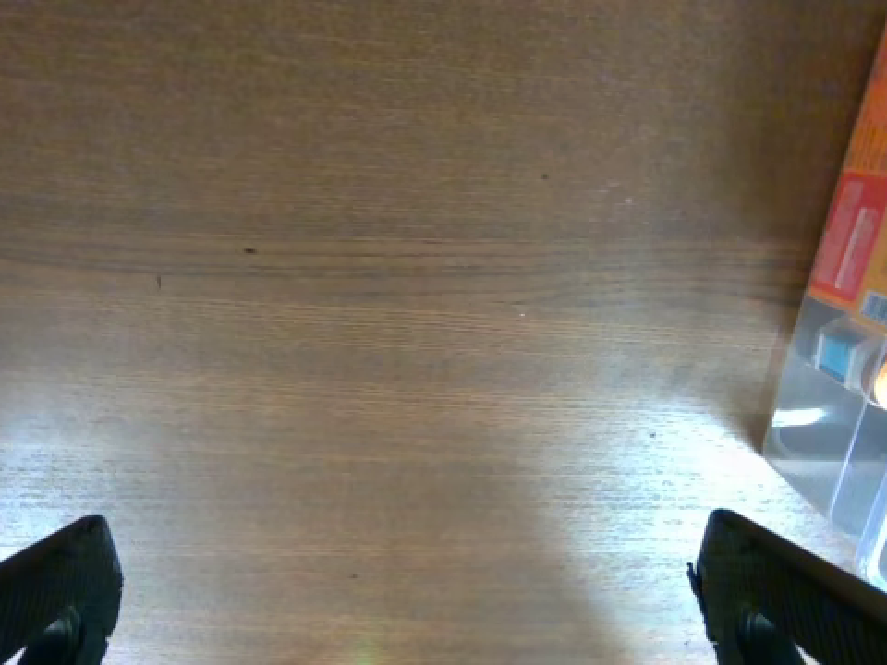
teleop check: sideways distance from claw to the box at [886, 425]? I need it in mm.
Should be 226 mm right.
How far must the jaws travel forward to reach the level of the box at [886, 425]? I need it in mm.
Still 166 mm.
